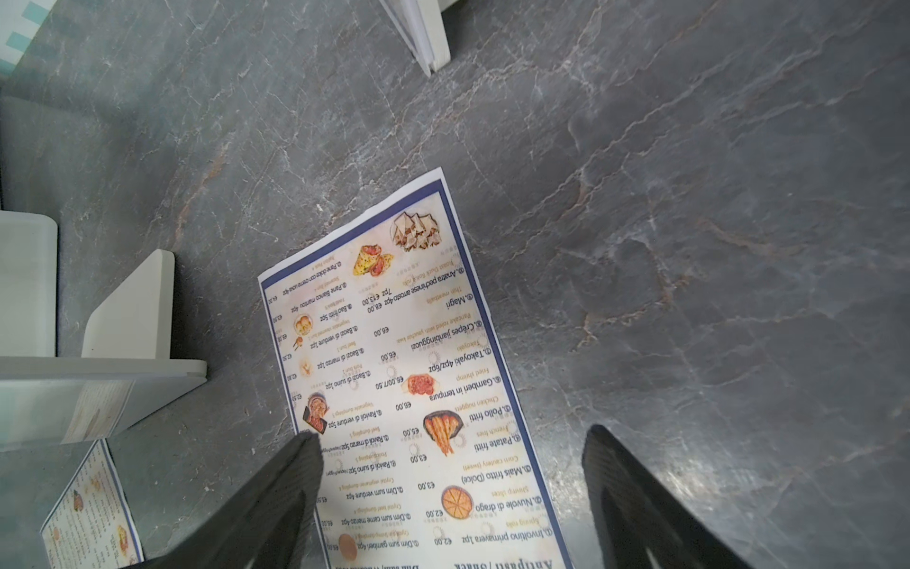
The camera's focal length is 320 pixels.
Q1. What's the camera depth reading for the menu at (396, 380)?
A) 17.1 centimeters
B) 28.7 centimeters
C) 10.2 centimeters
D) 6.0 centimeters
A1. A) 17.1 centimeters

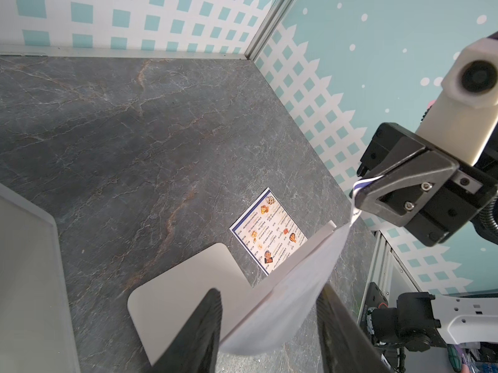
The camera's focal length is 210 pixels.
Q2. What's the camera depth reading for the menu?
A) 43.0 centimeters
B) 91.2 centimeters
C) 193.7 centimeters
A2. A) 43.0 centimeters

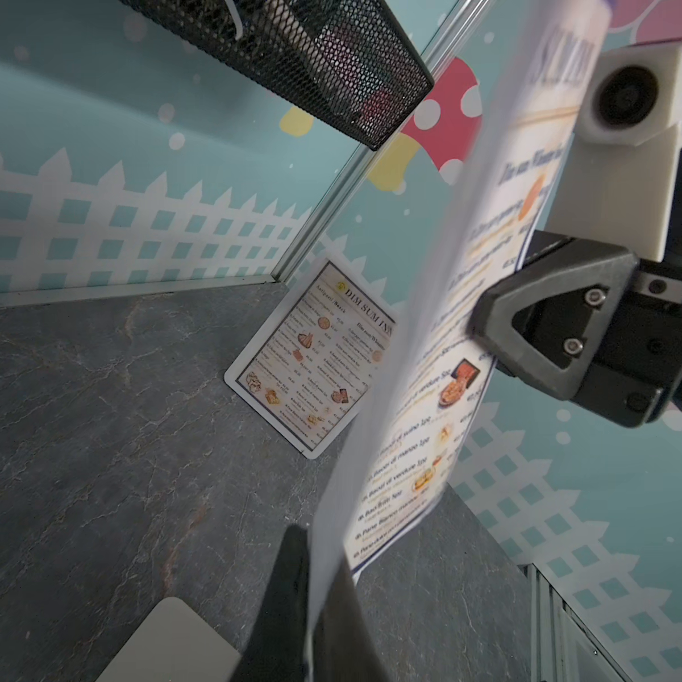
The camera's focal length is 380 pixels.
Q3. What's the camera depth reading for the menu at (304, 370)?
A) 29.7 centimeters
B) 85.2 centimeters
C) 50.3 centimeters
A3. C) 50.3 centimeters

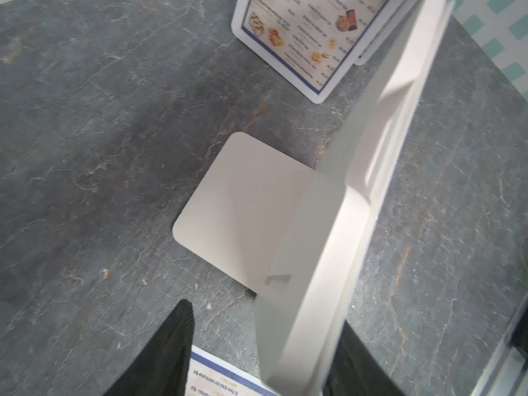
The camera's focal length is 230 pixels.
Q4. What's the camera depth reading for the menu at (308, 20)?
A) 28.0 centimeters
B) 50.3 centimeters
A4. A) 28.0 centimeters

